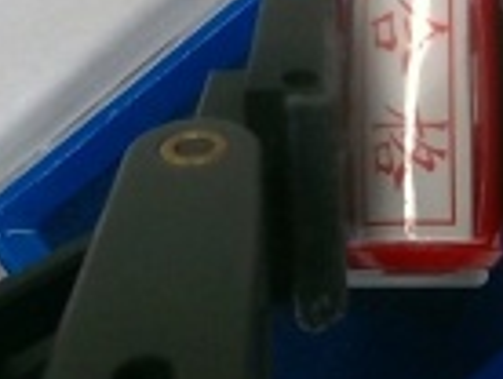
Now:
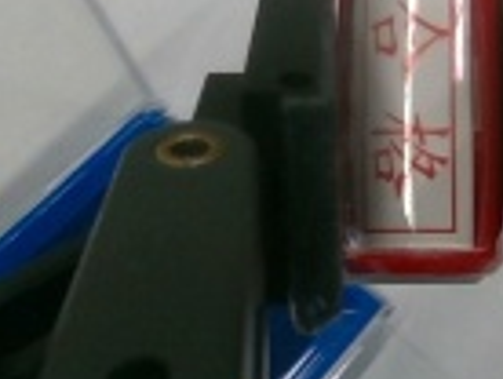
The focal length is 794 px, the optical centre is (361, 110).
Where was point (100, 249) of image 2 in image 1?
on the gripper
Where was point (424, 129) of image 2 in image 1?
moved
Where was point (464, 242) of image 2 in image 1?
moved
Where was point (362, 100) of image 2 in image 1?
moved
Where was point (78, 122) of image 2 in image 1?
out of view
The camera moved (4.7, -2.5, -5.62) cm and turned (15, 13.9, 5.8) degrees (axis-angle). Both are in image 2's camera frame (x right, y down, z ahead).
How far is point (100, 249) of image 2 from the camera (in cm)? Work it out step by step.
Same point in image 1: it moves with the camera, so can't triangulate
Depth: about 6.5 cm
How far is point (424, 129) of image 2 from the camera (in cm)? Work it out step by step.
Same point in image 1: it moved, so can't triangulate
Depth: about 10.1 cm
